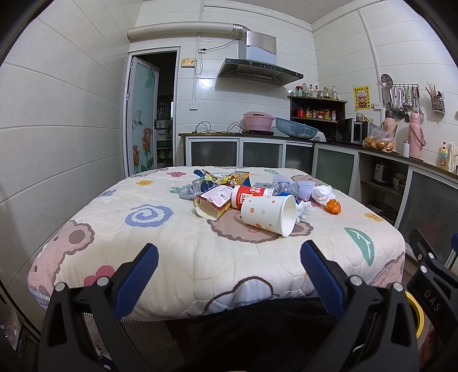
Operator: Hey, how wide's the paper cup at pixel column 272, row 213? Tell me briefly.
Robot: Just about 5.5 cm.
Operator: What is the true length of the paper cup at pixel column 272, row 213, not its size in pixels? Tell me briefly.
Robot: close to 9.9 cm
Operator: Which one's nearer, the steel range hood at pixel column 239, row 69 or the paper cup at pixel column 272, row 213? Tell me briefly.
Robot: It looks like the paper cup is nearer.
